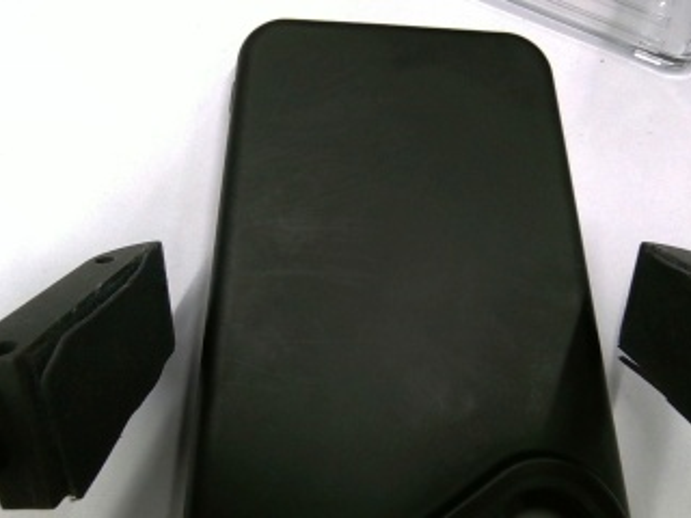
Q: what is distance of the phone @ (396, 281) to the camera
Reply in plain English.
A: It's roughly 9.3 cm from the lens.
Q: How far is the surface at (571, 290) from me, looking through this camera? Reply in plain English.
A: 9.4 cm or so.
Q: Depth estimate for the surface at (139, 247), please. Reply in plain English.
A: Somewhere near 8.1 cm.
